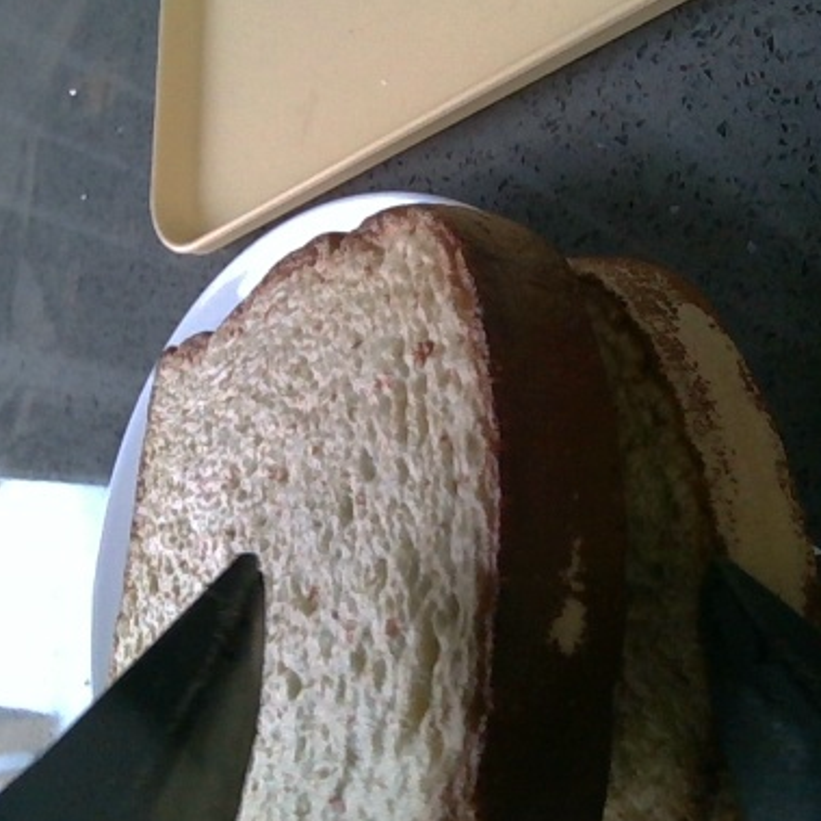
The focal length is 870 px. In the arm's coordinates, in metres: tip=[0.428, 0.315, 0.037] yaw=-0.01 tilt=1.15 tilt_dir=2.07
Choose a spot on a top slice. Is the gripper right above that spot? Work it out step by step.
Top slice: at (343, 551)
Spot straight below the gripper: (475, 581)
Error right in the picture: about -0.022 m
Error up in the picture: about 0.007 m
Picture right, in the arm's axes = (cos(yaw), sin(yaw)) = (cos(-0.01), sin(-0.01)) = (1.000, -0.010)
Picture up, in the arm's axes = (-sin(yaw), cos(yaw)) = (0.010, 1.000)
Move = error right * picture right + error up * picture up = -0.022 * (1.000, -0.010) + 0.007 * (0.010, 1.000) = (-0.022, 0.007) m
Goal = tip + move = (0.428, 0.315) + (-0.022, 0.007) = (0.406, 0.322) m
Distance to move = sqrt((-0.022)^2 + 0.007^2) = 0.023 m
Lined up (within 0.02 m)? 0.023 >= 0.02, so no
